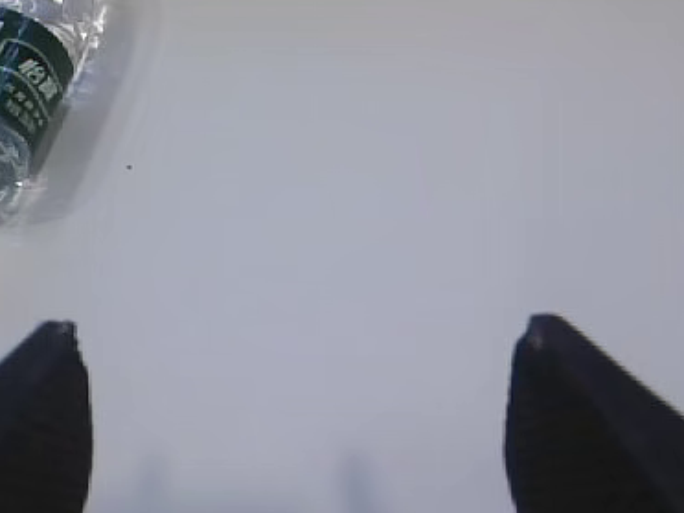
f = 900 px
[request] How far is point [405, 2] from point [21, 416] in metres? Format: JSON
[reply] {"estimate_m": 0.406}
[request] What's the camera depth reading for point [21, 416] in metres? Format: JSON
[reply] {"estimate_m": 0.094}
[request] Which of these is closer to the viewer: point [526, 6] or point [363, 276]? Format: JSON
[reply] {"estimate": "point [363, 276]"}
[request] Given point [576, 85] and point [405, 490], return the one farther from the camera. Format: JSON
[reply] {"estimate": "point [576, 85]"}
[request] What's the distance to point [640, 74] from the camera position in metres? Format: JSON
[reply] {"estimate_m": 0.434}
